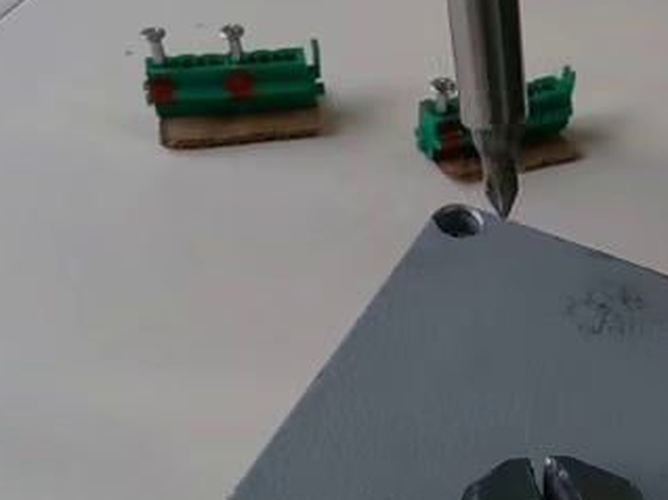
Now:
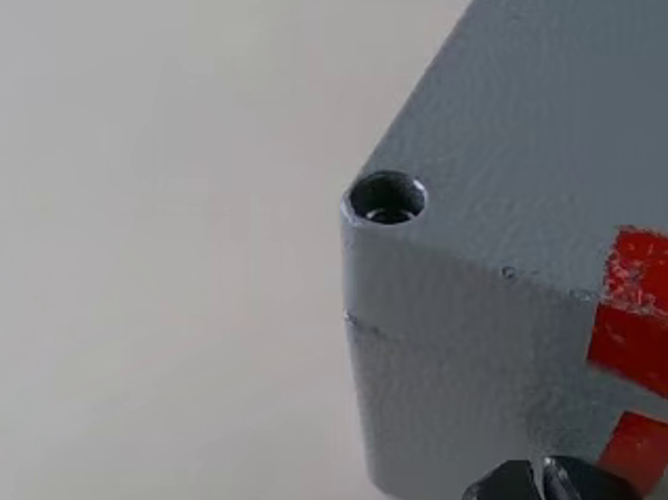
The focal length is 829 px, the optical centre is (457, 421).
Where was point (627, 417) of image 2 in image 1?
out of view
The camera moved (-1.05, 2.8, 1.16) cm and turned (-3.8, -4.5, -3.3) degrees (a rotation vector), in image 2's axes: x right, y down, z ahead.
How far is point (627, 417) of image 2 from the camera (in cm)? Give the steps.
Same point in image 1: out of view, so can't triangulate
Estimated depth ≈ 8.9 cm
